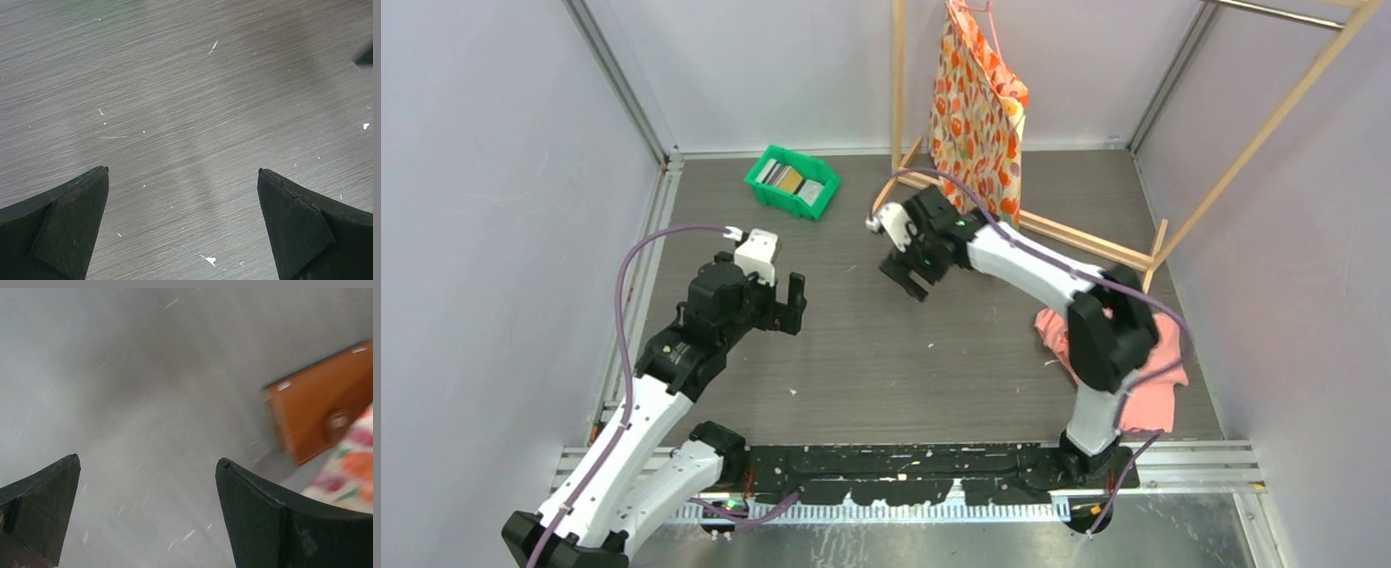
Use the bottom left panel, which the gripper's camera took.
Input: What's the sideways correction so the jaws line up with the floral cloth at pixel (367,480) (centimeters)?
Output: Right: 14.9 centimeters.
